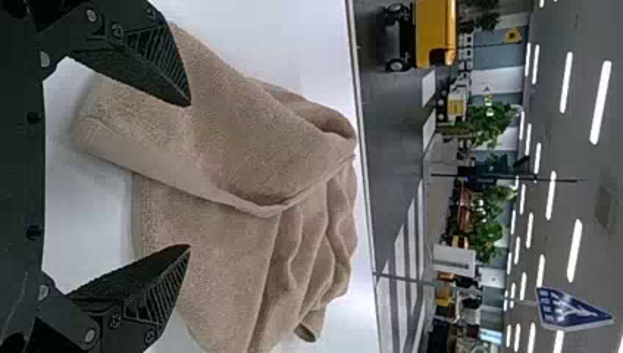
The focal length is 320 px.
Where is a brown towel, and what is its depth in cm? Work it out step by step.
Pixel: (238, 159)
Opposite edges: (140, 250), (344, 118)
Apparent size = √((344 − 140)² + (250 − 118)²) = 243 px
Physical size ≈ 22.7 cm
Depth = focal length × physical size / apparent size = 320 × 22.7 / 243 = 29.9 cm
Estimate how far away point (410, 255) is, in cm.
560.8
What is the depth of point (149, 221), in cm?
23.8
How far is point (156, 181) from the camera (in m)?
0.243
